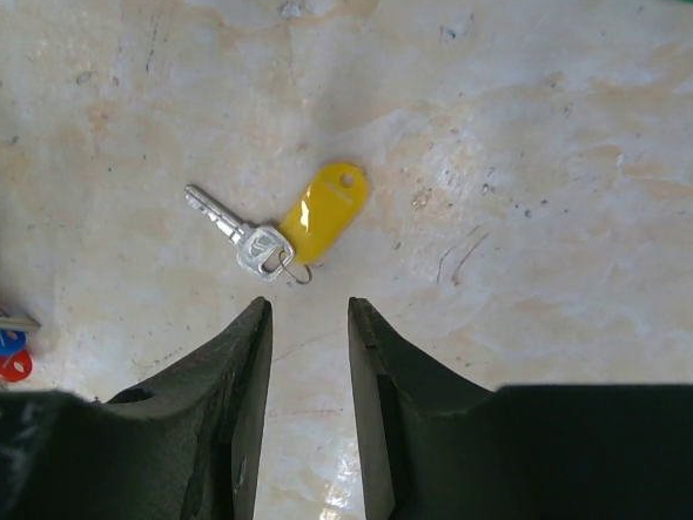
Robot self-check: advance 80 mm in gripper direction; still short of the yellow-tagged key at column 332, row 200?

no

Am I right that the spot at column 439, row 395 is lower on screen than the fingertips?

yes

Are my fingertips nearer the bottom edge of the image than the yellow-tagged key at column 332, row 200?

yes

